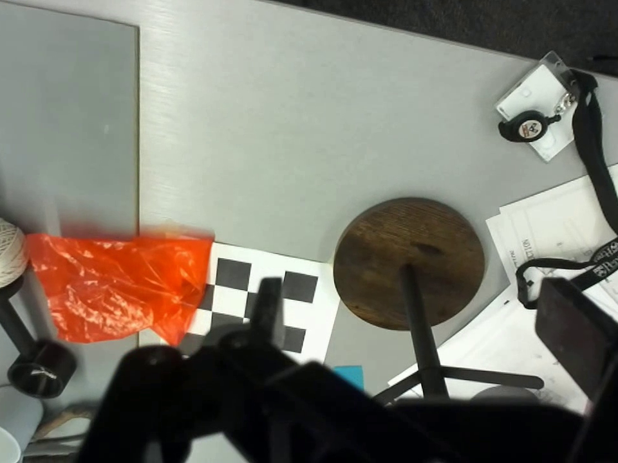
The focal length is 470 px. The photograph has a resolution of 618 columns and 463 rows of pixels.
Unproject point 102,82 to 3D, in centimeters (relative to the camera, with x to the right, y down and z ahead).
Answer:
(-20.7, -14.9, 47.7)

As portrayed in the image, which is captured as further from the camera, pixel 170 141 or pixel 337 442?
pixel 170 141

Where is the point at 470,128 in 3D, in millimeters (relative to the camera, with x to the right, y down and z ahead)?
(159, -101, 463)

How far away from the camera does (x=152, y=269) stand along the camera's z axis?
0.55 meters

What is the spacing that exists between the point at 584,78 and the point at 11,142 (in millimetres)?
573

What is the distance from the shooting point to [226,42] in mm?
449

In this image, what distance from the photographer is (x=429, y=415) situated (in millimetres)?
92

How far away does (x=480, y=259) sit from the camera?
51.6cm

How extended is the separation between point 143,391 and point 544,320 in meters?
0.12

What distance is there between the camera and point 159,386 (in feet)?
0.32

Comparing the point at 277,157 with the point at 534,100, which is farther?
the point at 277,157

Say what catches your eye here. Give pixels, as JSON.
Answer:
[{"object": "clip", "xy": [351, 375]}]

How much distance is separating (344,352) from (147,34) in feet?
1.40

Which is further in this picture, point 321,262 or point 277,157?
point 321,262

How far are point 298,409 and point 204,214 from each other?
1.523 feet

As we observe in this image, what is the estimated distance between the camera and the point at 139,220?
544 mm

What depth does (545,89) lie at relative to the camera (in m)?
0.42

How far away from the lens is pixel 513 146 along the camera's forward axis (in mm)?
467
